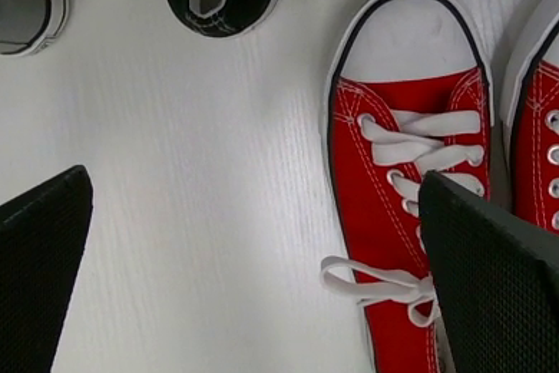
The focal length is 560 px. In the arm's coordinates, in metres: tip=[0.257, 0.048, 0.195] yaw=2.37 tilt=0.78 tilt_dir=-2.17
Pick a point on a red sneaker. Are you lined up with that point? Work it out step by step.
Red sneaker: at (409, 89)
Going straight down, the gripper lands at: (310, 107)
Gap right in the image ≈ 0.052 m
Gap up in the image ≈ 0.014 m
Image right, in the arm's axes = (cos(yaw), sin(yaw)) = (cos(2.37), sin(2.37)) = (-0.717, 0.697)
Image up, in the arm's axes = (-sin(yaw), cos(yaw)) = (-0.697, -0.717)
Move = gap right × image right + gap up × image up = 0.052 × (-0.717, 0.697) + 0.014 × (-0.697, -0.717) = (-0.047, 0.026) m
New position = tip + move = (0.257, 0.048) + (-0.047, 0.026) = (0.210, 0.074) m
Length of the move = √((-0.047)² + 0.026²) = 0.054 m
Lined up (within 0.02 m)? 0.054 ≥ 0.02, so no
